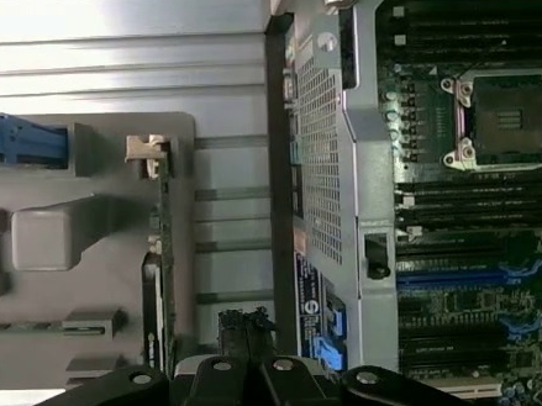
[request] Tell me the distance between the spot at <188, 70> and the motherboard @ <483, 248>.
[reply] 259 millimeters.
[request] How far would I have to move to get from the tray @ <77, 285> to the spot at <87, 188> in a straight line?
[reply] 74 millimeters.
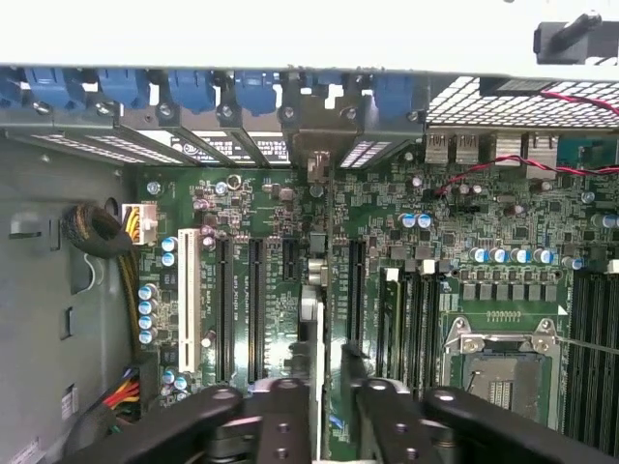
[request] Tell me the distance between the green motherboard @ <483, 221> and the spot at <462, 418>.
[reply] 169 millimeters.
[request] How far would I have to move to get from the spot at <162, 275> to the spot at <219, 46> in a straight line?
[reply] 178 millimeters.
